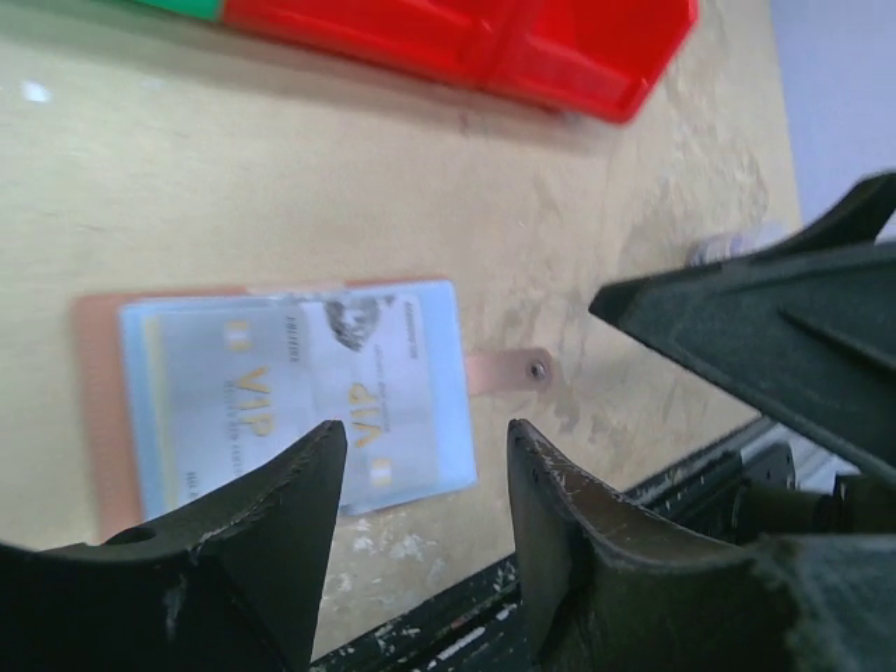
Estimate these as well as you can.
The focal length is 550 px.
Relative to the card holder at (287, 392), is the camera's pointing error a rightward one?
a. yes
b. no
a. yes
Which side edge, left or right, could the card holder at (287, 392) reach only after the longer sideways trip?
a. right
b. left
a. right
